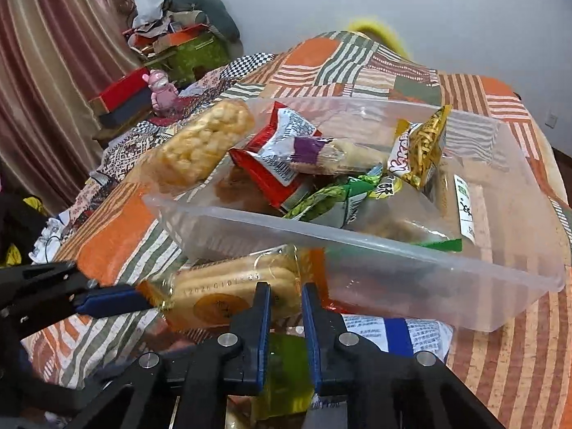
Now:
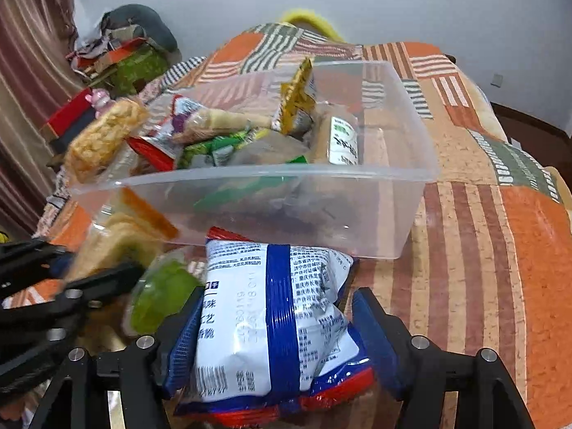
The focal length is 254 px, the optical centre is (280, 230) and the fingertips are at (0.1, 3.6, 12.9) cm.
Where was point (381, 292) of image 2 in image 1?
[476, 363]
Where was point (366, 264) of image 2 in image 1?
[466, 334]
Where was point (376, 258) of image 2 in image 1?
[475, 330]
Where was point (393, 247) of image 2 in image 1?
[490, 320]
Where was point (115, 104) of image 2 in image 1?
[216, 104]
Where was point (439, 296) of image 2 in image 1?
[515, 369]
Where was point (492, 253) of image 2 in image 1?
[557, 333]
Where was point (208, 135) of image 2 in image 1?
[338, 173]
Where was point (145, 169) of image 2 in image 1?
[236, 184]
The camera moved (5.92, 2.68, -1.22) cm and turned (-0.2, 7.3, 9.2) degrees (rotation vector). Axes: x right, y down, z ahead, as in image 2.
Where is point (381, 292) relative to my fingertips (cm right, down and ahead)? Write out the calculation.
Match in image 1: (476, 363)
Lens distortion: too large to triangulate
Depth by eye ~ 13.1 cm
Right of the camera ~ 5.6 cm
Down from the camera ~ 3.4 cm
Offset = (right, down, depth) - fingertips = (5.6, 3.4, 13.1) - (0.1, 3.6, 12.9) = (5.5, -0.2, 0.2) cm
Would closing now pinch that exact spot? no
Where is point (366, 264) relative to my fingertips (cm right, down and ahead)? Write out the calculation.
Match in image 1: (466, 334)
Lens distortion: too large to triangulate
Depth by eye ~ 14.4 cm
Right of the camera ~ 5.1 cm
Down from the camera ~ 2.0 cm
Offset = (right, down, depth) - fingertips = (5.1, 2.0, 14.4) - (0.1, 3.6, 12.9) = (5.0, -1.6, 1.5) cm
Would closing now pinch that exact spot? no
